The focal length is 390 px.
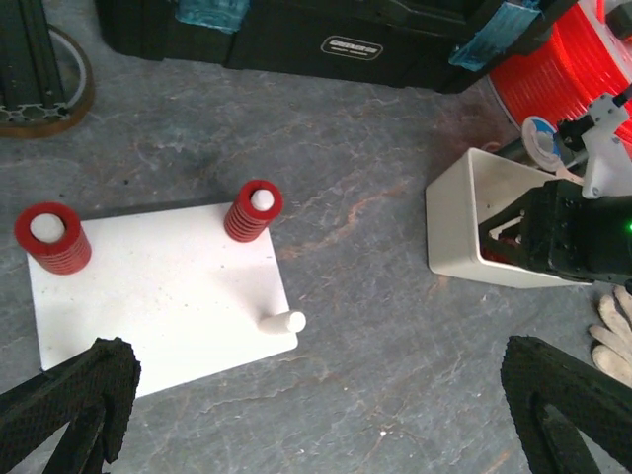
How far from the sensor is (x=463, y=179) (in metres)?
0.354

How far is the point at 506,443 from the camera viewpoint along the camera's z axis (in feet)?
1.227

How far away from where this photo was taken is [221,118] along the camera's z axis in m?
0.333

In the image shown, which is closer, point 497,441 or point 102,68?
point 102,68

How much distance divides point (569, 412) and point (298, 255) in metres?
0.270

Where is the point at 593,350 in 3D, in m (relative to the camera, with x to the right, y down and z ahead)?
(0.294, 0.116, 0.458)

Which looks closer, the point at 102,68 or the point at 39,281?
the point at 39,281

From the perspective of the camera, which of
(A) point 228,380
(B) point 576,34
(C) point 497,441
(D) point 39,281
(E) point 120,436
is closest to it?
(E) point 120,436

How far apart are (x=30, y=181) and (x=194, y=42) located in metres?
0.161

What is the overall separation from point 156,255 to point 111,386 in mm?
198

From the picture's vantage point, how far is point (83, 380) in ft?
0.249

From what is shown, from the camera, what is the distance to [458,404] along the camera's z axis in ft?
1.188

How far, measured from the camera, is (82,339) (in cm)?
23.4

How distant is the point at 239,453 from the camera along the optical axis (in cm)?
27.0

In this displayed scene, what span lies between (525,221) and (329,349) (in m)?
0.186

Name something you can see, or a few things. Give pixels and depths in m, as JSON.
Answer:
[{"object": "bare white peg", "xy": [281, 322], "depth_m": 0.242}, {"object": "white base plate", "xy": [168, 296], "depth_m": 0.263}]

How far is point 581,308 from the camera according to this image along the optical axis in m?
0.474

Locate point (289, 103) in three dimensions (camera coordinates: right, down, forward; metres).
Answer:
(-0.047, -0.140, 0.369)
